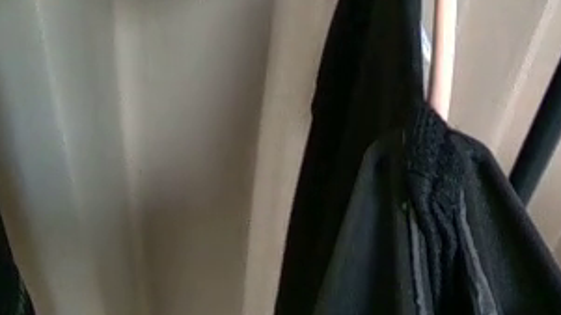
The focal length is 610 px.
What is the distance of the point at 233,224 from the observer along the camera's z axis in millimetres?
712

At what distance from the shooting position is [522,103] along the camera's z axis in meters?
0.678

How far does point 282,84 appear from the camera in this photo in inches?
23.71

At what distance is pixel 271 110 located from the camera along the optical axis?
61.8 cm
